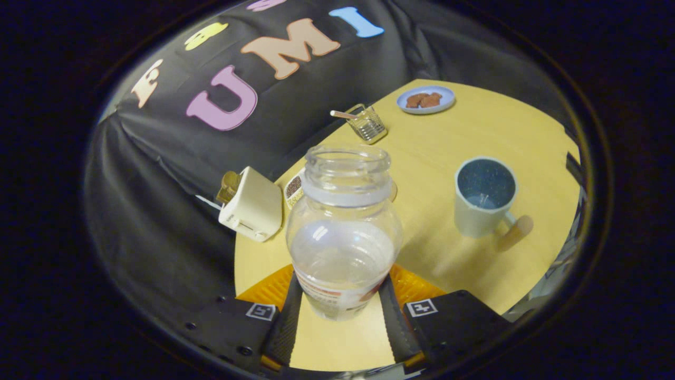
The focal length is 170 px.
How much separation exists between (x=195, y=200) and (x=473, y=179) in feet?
3.28

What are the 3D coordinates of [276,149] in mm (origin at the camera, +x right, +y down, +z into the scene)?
(-298, -246, 726)

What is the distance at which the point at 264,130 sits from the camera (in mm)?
649

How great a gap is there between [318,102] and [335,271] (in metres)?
0.77

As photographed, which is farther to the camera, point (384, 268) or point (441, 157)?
point (441, 157)

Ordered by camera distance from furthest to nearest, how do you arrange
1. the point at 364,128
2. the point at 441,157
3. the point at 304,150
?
the point at 304,150, the point at 364,128, the point at 441,157

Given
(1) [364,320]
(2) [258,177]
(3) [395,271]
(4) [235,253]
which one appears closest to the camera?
(3) [395,271]

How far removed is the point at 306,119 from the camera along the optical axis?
0.69 m

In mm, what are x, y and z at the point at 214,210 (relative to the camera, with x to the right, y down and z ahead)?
(-643, 83, 703)

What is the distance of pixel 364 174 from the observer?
0.07m

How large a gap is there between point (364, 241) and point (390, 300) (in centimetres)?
5.1

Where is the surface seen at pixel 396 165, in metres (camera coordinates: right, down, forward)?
(0.122, -0.080, 0.370)

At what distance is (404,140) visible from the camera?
0.40m

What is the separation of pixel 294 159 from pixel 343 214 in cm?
77.2

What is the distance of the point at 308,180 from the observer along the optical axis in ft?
0.26

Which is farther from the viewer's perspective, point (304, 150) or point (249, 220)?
point (304, 150)

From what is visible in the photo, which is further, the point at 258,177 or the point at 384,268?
the point at 258,177

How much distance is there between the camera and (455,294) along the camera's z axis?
6.7 cm

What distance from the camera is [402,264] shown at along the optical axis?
23.6 cm

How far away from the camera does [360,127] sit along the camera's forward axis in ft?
1.42

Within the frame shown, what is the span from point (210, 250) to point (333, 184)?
804 millimetres

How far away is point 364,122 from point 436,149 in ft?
0.68

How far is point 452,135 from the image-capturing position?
1.036 feet
